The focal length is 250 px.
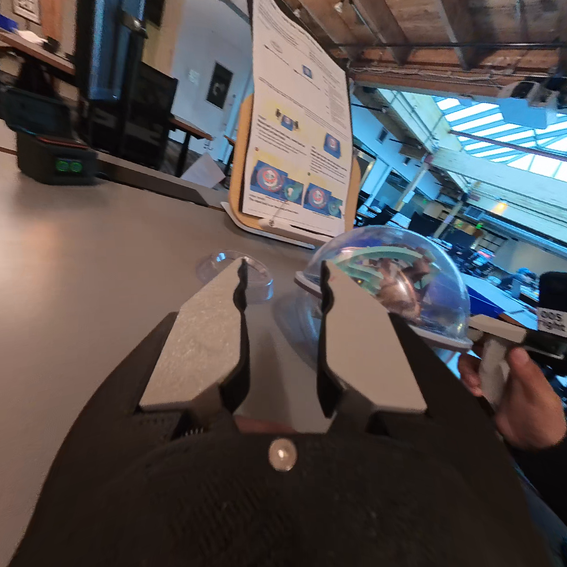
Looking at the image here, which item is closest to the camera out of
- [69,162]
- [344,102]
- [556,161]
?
[69,162]

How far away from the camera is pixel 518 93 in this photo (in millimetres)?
2830

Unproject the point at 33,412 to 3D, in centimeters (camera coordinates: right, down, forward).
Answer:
(-13.0, 6.7, 12.8)

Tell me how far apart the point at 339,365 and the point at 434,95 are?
588.2cm

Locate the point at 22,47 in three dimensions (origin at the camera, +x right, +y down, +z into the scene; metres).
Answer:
(-1.546, -1.399, 1.460)

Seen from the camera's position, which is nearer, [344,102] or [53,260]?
[53,260]

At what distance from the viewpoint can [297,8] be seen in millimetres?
4685

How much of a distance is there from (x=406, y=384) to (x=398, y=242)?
19.2 centimetres

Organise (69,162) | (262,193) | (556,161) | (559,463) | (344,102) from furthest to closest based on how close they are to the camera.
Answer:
(556,161) → (344,102) → (262,193) → (69,162) → (559,463)

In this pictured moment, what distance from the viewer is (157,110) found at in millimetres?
1792

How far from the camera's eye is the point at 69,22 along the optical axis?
305.1 cm

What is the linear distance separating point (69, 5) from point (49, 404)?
5092 mm

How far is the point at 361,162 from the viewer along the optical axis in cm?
103.3

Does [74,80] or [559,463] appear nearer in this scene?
[559,463]

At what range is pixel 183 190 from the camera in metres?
0.563

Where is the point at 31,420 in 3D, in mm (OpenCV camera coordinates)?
(-128, 69, 125)

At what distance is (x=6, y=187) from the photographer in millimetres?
278

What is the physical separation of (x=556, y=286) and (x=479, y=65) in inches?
211.31

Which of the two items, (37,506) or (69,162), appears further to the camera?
(69,162)

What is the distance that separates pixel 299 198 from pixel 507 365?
419 millimetres

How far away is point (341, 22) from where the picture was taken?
175.97 inches

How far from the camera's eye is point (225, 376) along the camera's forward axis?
0.069 m

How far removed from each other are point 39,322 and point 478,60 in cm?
572.5
